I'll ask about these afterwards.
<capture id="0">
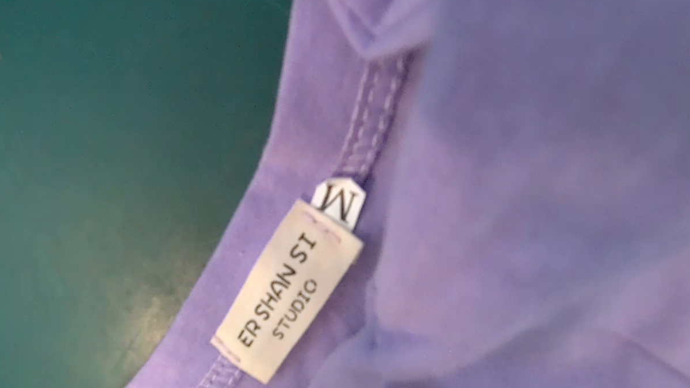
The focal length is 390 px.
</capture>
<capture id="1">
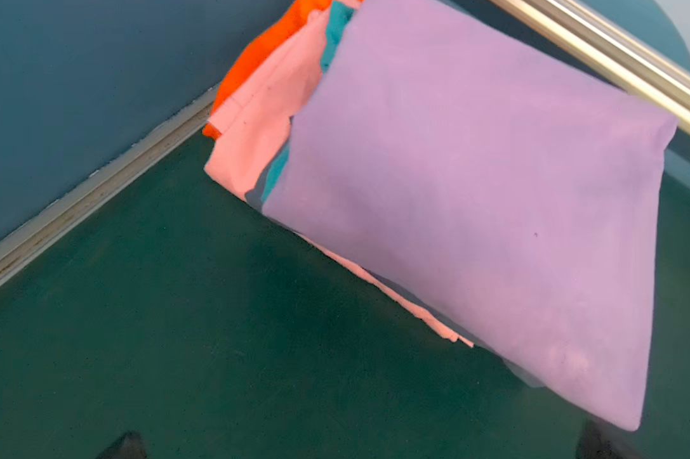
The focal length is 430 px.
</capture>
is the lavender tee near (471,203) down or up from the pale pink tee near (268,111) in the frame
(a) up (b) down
b
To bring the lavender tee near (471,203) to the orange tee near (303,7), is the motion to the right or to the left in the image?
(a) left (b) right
a
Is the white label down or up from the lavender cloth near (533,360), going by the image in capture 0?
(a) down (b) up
b
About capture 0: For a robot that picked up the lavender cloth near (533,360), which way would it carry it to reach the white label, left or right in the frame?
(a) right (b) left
b
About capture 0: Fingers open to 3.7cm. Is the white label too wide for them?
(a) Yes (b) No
b
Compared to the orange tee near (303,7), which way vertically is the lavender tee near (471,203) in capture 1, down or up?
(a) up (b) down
b
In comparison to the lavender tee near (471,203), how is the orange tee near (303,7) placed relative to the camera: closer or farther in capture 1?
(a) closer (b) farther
b
